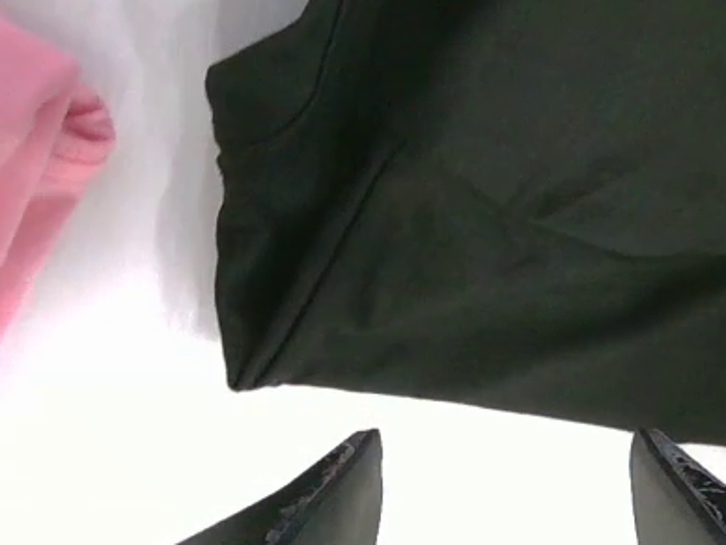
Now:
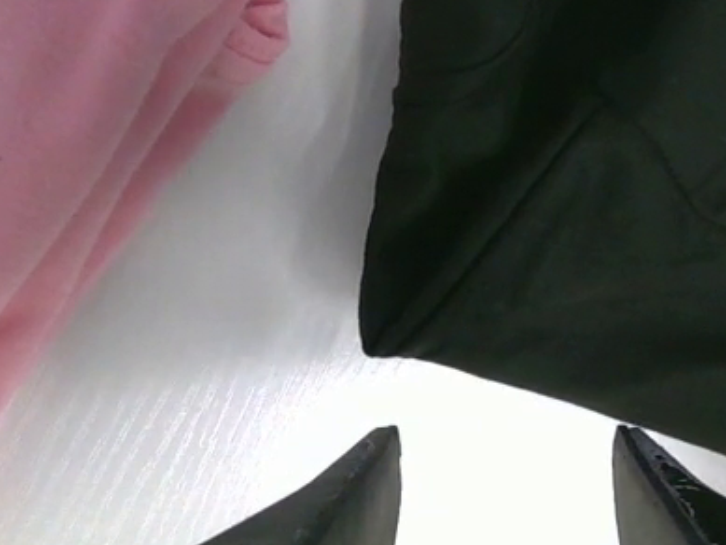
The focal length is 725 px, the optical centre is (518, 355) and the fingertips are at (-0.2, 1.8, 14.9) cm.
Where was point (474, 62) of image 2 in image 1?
[275, 130]
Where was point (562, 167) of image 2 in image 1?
[377, 203]
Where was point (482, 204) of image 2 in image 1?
[311, 246]
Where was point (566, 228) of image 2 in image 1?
[391, 255]
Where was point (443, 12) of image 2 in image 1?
[235, 95]
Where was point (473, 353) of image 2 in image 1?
[340, 372]
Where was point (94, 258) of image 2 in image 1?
out of view
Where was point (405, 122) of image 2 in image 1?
[230, 186]
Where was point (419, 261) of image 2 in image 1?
[264, 303]
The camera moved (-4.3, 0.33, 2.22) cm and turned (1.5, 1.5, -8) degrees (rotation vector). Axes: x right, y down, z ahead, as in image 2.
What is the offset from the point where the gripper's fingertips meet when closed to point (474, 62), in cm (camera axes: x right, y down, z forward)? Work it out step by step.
In image 1: (275, 130)
Lens distortion: small
Corrected for the turn = (275, 130) rotated by (-1.5, -1.5, 8) degrees = (288, 116)
Shift in x = 288 - 474 = -186 px
Pixels from centre = 288 - 518 = -230 px
Depth = (focal length * move right - pixels from centre * move ahead) / shift = (725 * (-4.3) - (-230) * 2.22) / (-186) = (-3117.5 - (-510.6)) / (-186) = -2606.9 / (-186) = 14.0 cm
Right of the camera = (x - centre x) * depth / focal length = (474 - 518) * 14.0 / 725 = -0.8 cm
Down from the camera = (y - centre y) * depth / focal length = (62 - 355) * 14.0 / 725 = -5.7 cm
Offset = (right, down, depth) - fingertips = (-0.8, -5.7, 14.0) - (-0.2, 1.8, 14.9) = (-0.6, -7.5, -0.9) cm
If I closed now, would that point be between the fingertips? no
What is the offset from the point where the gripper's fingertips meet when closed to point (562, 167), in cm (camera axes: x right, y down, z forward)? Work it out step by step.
In image 1: (377, 203)
Lens distortion: small
Corrected for the turn = (377, 203) rotated by (-1.5, -1.5, 8) degrees = (379, 203)
Shift in x = 379 - 562 = -183 px
Pixels from centre = 379 - 518 = -139 px
Depth = (focal length * move right - pixels from centre * move ahead) / shift = (725 * (-4.3) - (-139) * 2.22) / (-183) = (-3117.5 - (-308.58)) / (-183) = -2808.92 / (-183) = 15.3 cm
Right of the camera = (x - centre x) * depth / focal length = (562 - 518) * 15.3 / 725 = 0.9 cm
Down from the camera = (y - centre y) * depth / focal length = (167 - 355) * 15.3 / 725 = -4.0 cm
Offset = (right, down, depth) - fingertips = (0.9, -4.0, 15.3) - (-0.2, 1.8, 14.9) = (1.1, -5.8, 0.4) cm
If I closed now, would that point be between the fingertips? no
